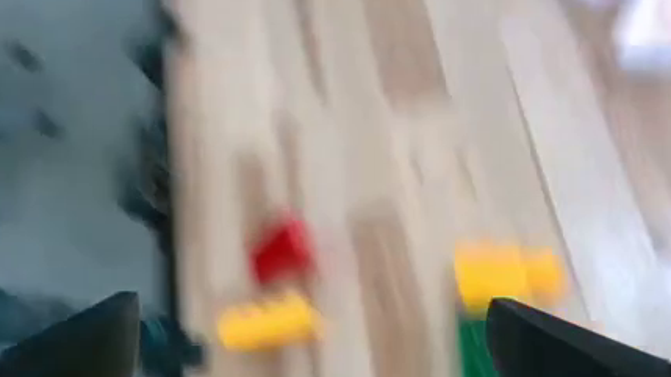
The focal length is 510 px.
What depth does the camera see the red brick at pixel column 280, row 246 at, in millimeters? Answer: The camera is separated from the red brick at pixel column 280, row 246 by 374 mm.
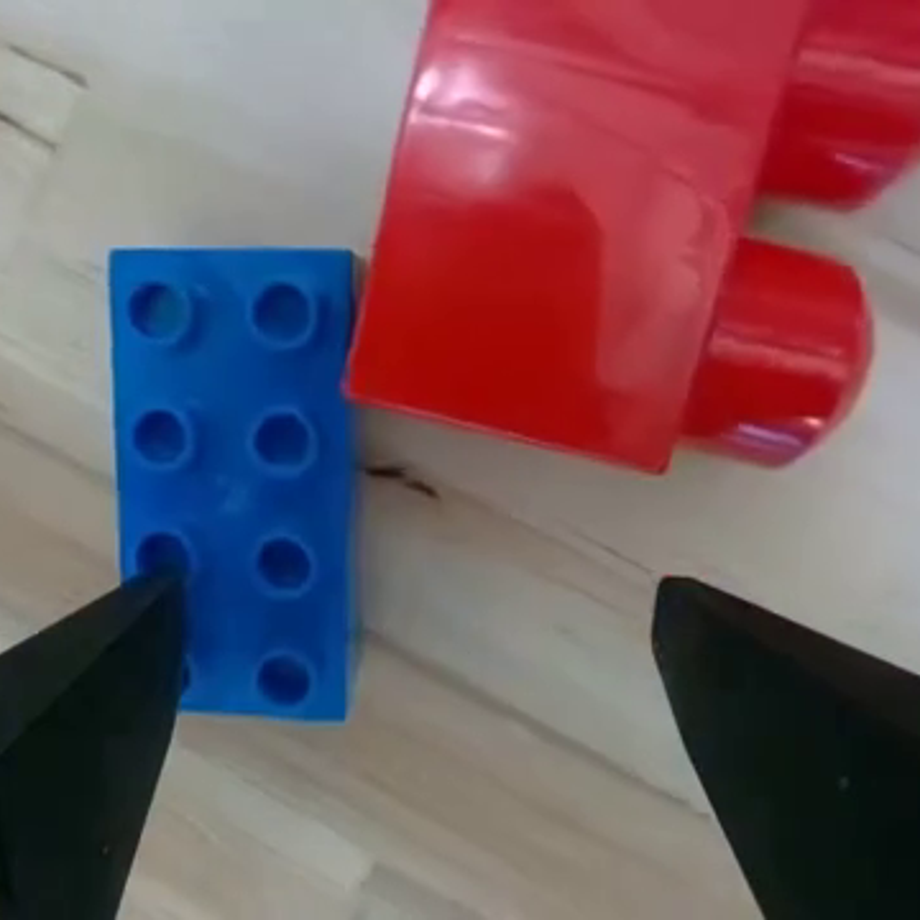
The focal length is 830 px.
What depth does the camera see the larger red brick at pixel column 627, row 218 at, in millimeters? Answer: The camera is separated from the larger red brick at pixel column 627, row 218 by 84 mm.
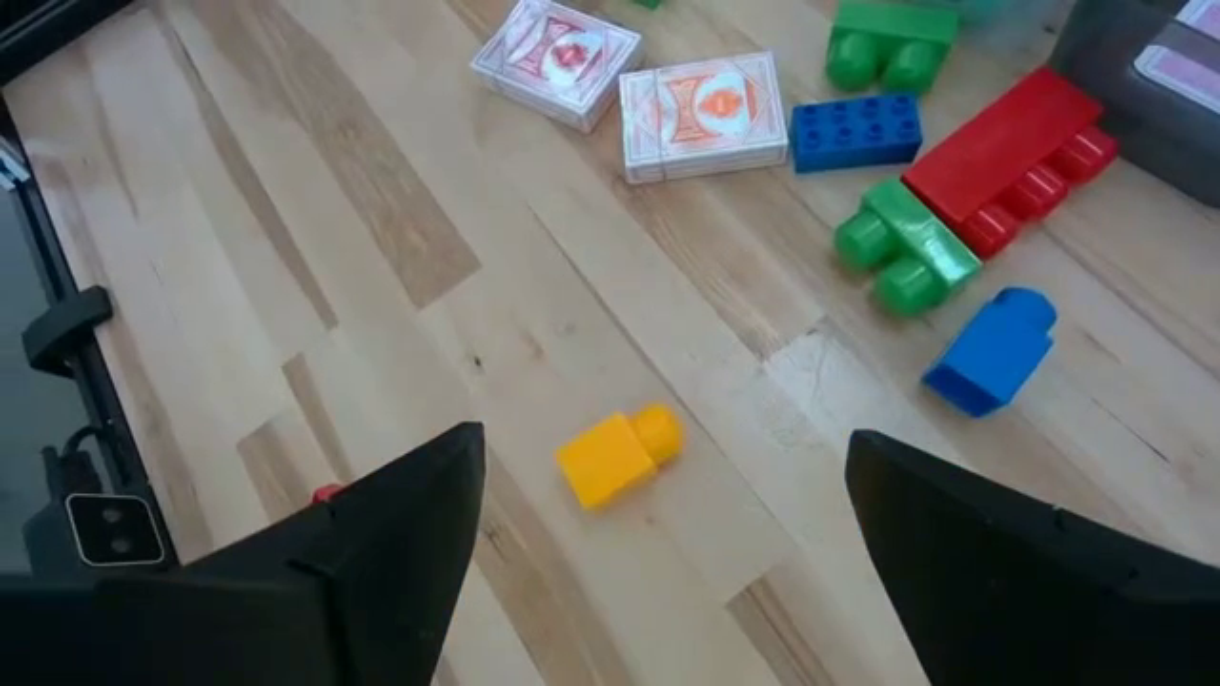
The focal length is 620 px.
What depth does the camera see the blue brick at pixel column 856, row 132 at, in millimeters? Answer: The camera is separated from the blue brick at pixel column 856, row 132 by 333 mm.
